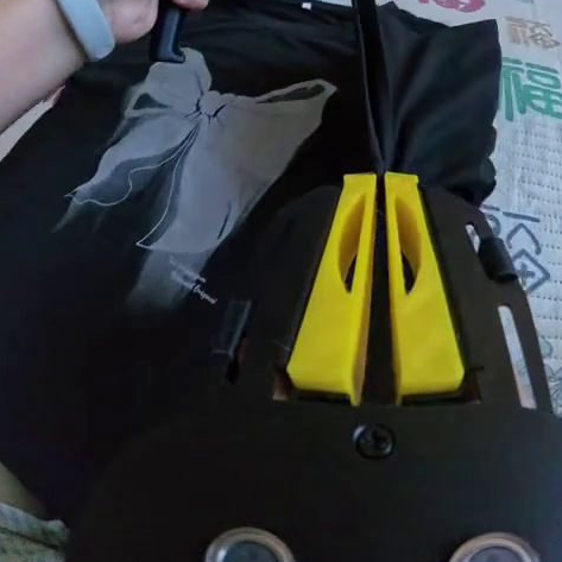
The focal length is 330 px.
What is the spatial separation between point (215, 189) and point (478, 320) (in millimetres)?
227

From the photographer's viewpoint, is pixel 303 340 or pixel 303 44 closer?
pixel 303 340

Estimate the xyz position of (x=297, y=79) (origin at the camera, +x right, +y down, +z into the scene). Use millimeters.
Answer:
(7, -183, 271)

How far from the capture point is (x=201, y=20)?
33.6 cm

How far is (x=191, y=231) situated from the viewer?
0.250 m

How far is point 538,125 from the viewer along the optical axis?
203 millimetres

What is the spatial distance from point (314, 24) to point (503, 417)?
39.5 centimetres

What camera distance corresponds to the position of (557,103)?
20.2 cm

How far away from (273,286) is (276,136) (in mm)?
211

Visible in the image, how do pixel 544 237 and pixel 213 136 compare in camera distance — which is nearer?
pixel 544 237

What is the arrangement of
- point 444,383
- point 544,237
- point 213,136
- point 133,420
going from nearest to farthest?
point 444,383 → point 544,237 → point 133,420 → point 213,136

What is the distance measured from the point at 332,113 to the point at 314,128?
0.071 feet

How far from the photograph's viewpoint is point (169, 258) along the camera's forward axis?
24.7 cm

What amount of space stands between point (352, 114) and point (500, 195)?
13.8 centimetres

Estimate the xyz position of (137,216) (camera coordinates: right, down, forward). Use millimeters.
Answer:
(-118, -45, 264)

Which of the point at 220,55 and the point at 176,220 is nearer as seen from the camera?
the point at 176,220

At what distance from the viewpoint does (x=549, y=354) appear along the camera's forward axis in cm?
16.4

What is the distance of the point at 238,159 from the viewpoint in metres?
0.260

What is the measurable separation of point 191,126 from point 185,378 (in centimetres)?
20.7

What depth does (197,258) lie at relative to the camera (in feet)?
0.794

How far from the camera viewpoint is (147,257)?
0.252 metres

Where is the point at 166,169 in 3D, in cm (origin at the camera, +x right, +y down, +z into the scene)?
(-9.9, -8.7, 26.9)

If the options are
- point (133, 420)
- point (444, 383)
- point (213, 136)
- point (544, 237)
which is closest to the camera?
point (444, 383)
